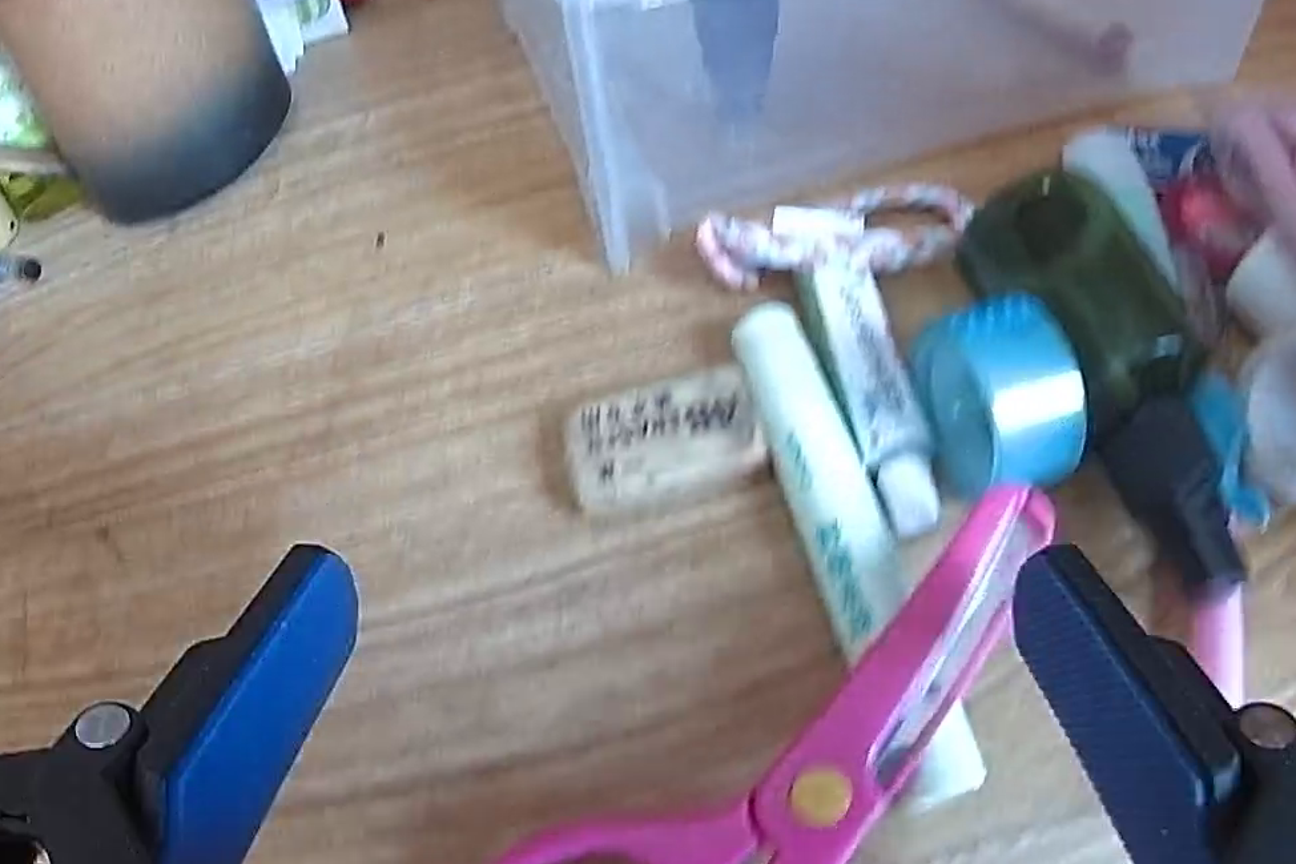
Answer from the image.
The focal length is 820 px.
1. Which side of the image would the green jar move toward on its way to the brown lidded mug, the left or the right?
left
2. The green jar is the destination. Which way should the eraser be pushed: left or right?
right
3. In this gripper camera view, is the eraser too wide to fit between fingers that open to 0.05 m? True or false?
false
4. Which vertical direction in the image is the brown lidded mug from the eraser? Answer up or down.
up
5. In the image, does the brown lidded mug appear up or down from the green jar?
up
